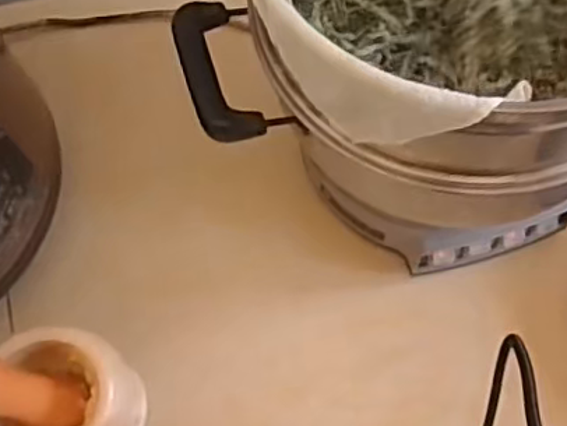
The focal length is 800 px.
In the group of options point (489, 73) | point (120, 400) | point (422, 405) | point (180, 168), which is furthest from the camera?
point (180, 168)

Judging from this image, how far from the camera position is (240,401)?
652 mm

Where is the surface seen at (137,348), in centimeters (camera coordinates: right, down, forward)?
(-11.7, 10.9, 67.0)

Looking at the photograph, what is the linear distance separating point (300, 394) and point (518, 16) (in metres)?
0.358

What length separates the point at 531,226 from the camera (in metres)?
0.630

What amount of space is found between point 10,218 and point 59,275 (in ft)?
0.370

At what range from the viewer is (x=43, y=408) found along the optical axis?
56.6cm

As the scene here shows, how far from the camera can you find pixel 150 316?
2.240ft

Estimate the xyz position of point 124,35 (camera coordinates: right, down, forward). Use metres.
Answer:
(-0.150, -0.170, 0.775)

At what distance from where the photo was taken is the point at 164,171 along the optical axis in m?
0.727

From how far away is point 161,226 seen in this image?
709 mm

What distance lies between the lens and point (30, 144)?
60.7 centimetres

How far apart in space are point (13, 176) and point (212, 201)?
0.622ft

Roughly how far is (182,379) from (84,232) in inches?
6.06

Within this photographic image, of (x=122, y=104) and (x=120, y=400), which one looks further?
(x=122, y=104)

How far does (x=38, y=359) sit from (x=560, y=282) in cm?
41.7

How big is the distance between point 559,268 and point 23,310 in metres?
0.449

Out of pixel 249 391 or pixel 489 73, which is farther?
pixel 249 391

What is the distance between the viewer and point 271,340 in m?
0.671

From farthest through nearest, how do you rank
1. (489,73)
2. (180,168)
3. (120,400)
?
(180,168)
(120,400)
(489,73)

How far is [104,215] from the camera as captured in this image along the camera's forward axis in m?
0.709

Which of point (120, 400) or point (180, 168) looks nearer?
point (120, 400)

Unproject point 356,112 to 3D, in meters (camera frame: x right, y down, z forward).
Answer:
(0.039, -0.052, 0.410)
